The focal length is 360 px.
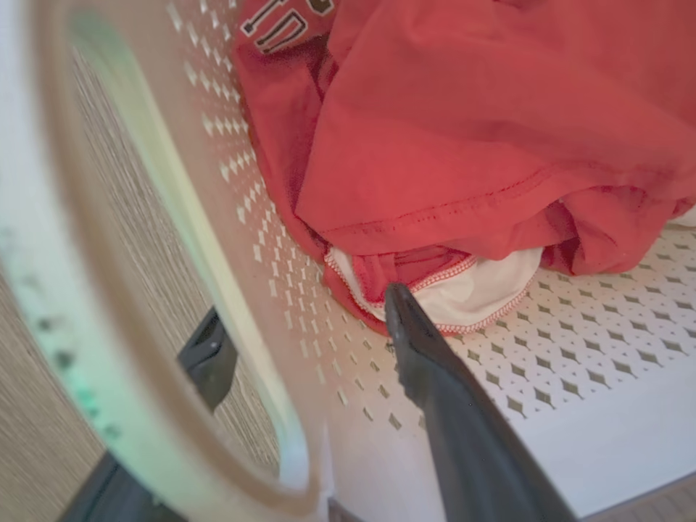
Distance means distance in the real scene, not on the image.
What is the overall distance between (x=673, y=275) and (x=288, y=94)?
0.679 feet

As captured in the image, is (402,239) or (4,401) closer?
(402,239)

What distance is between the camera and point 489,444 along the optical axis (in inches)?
2.53

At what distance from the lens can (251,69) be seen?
0.476 feet

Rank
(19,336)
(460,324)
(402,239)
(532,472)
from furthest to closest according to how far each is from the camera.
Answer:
(19,336), (460,324), (402,239), (532,472)

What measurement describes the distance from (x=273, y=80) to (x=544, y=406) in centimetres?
17.6

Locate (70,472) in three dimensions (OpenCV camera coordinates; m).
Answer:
(-0.203, 0.156, 0.244)

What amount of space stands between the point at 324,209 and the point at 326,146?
26 mm

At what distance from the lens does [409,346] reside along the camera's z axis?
0.284 feet

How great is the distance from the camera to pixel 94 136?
0.178m

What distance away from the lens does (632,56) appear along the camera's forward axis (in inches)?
5.86

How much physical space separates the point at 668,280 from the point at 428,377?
0.570 feet

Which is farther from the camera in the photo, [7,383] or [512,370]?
[7,383]

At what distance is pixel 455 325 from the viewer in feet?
0.548

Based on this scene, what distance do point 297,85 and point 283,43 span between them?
1.7 cm

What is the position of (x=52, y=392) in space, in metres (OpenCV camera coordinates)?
(-0.194, 0.087, 0.219)

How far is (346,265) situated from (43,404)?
0.753 feet

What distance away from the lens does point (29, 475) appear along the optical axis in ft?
0.786

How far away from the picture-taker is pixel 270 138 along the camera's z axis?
15.7 cm

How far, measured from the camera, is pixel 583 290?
18.6 cm

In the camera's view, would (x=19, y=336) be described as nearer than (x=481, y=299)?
No

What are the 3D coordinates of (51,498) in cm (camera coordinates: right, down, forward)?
(-22.4, 18.1, 25.0)

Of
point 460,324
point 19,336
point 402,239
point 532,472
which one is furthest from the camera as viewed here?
point 19,336
